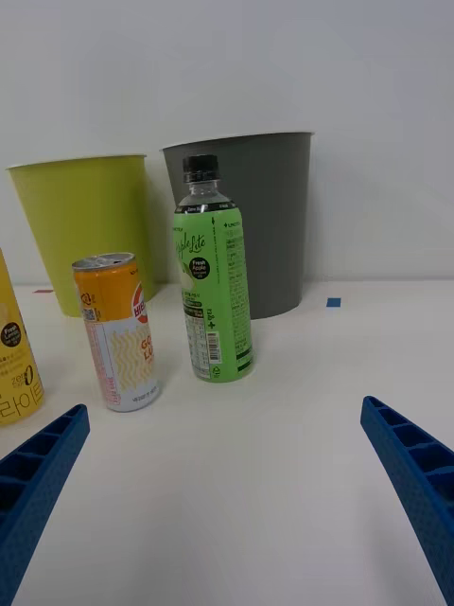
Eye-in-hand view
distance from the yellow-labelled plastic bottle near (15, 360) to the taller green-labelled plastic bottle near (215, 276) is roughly 189 mm
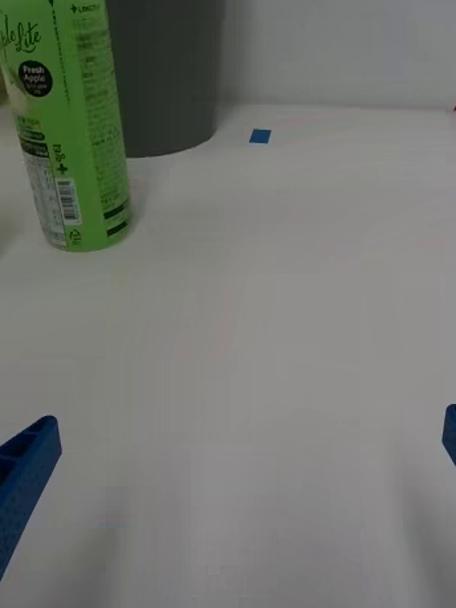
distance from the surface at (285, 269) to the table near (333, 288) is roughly 35 mm
